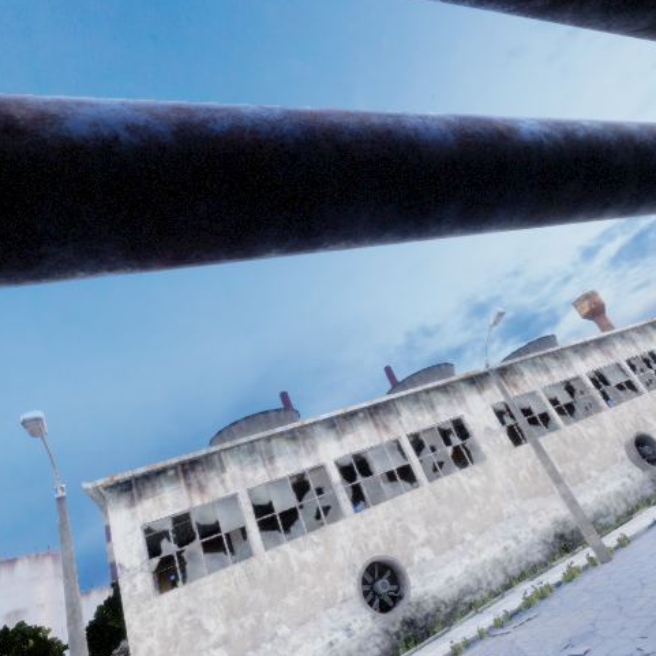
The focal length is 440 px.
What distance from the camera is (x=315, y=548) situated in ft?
58.1

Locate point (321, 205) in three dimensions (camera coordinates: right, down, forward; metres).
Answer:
(-0.02, -0.46, 1.68)

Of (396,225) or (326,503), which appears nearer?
(396,225)

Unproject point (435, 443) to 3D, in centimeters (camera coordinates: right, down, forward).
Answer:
(1030, 1101, 4031)

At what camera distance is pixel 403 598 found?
17010 mm

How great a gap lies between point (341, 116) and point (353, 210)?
37cm

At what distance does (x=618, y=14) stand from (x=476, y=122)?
24.9 inches

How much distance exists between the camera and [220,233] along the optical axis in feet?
5.22

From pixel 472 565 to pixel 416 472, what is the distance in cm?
460

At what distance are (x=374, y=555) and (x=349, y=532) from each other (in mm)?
1390

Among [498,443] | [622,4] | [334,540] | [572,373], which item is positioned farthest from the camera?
[572,373]

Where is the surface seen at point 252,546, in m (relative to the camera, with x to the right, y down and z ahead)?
(-2.96, 8.79, 17.40)

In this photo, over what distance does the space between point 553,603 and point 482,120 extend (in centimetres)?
1686

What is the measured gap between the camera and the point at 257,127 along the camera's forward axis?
1.57 meters

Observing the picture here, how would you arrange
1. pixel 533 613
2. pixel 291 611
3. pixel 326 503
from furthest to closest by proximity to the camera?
1. pixel 326 503
2. pixel 291 611
3. pixel 533 613

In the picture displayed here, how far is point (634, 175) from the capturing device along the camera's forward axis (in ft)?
7.92

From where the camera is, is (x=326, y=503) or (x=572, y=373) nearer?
(x=572, y=373)

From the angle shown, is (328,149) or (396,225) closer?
(328,149)

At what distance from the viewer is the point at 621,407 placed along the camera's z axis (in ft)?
85.7

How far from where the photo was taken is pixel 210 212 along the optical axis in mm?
1525

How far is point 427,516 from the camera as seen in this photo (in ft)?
64.0

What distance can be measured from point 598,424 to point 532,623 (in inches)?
631

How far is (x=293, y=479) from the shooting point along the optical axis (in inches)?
868
